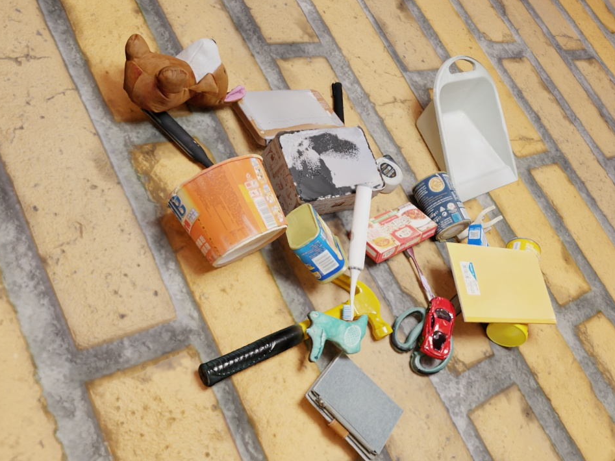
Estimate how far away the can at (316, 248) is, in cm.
90.5
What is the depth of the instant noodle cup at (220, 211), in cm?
84.9
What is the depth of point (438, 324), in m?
0.95
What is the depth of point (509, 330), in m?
1.07
